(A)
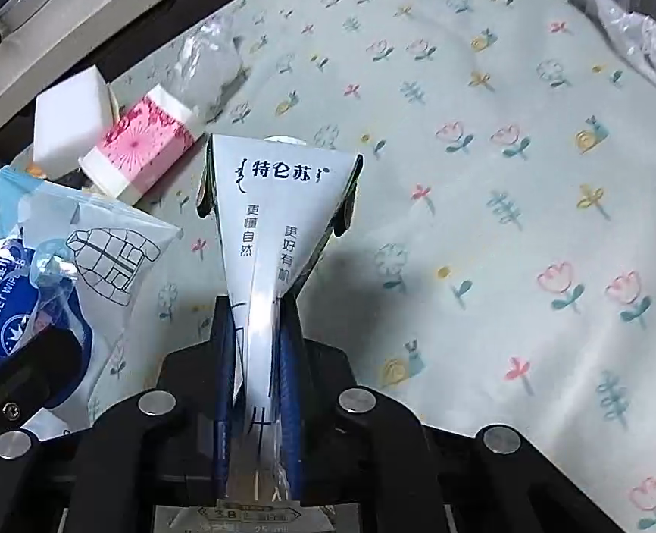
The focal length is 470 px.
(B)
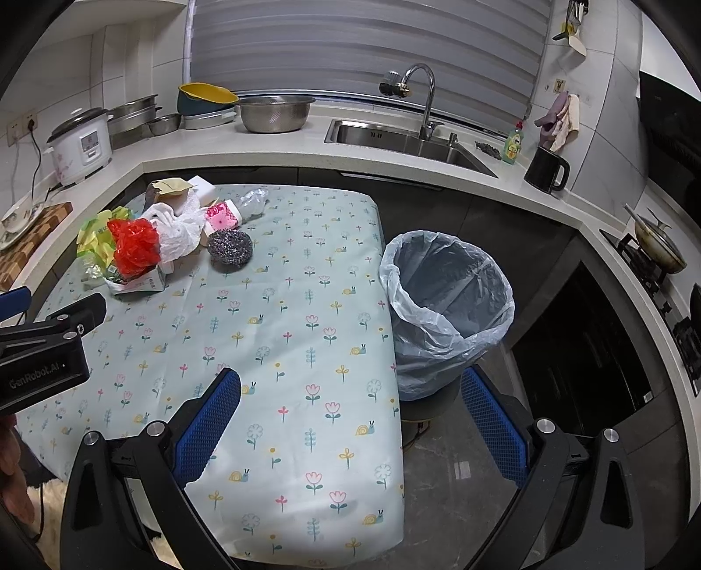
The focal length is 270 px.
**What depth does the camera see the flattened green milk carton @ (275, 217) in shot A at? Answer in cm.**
About 12 cm from the camera.

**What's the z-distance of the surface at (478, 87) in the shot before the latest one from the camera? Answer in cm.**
Somewhere near 24 cm.

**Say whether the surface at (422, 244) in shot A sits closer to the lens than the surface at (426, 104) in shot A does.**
Yes

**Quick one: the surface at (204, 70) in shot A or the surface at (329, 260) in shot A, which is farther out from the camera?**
Farther: the surface at (204, 70) in shot A

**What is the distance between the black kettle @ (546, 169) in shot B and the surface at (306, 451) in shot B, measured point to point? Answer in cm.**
About 113 cm, straight-line.

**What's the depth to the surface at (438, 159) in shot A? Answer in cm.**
It's about 23 cm away.

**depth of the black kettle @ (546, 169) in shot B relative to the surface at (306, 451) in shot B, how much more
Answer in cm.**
Looks like 52 cm.

